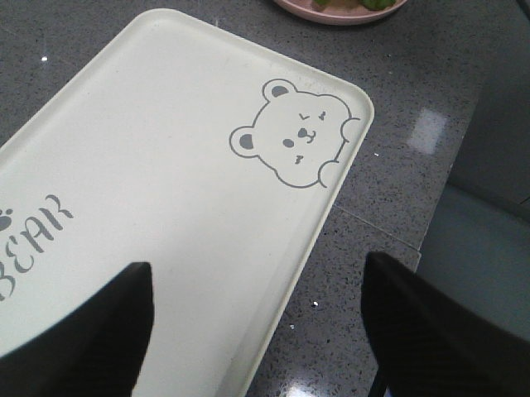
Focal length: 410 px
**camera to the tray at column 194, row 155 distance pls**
36.5cm

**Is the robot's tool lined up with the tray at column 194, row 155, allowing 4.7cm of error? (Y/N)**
N

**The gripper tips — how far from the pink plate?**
41.3cm

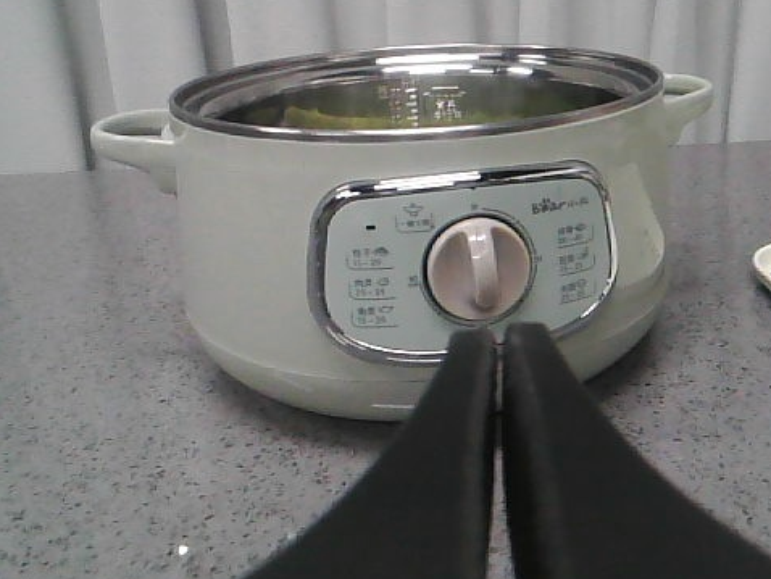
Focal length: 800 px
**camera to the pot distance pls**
28.8cm

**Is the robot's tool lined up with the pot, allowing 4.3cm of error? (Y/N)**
N

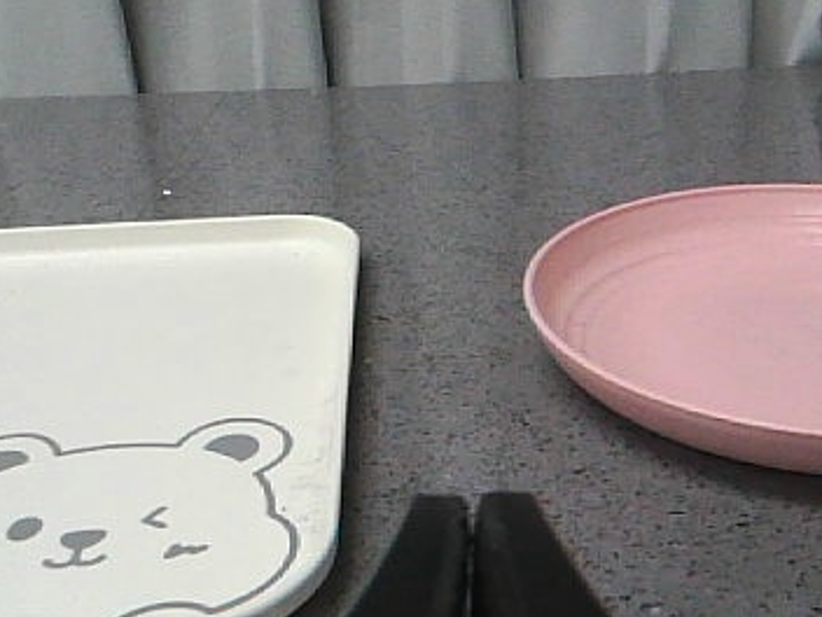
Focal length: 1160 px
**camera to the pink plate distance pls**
40.8cm

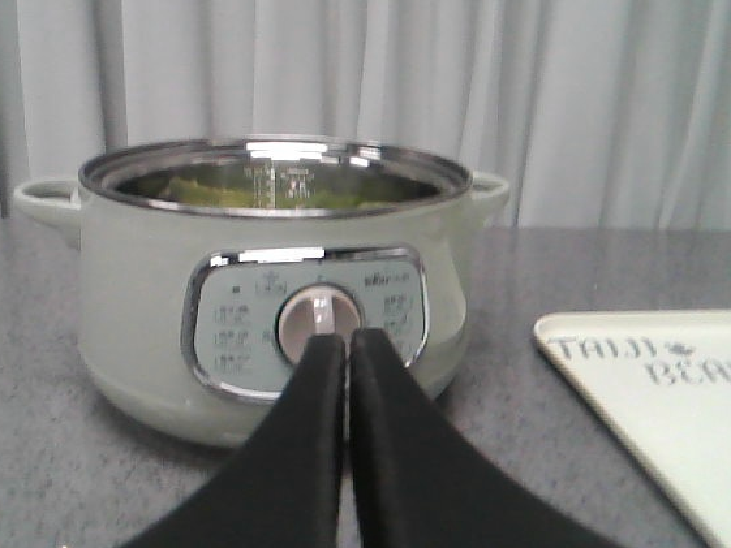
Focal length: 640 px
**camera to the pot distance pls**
29.4cm

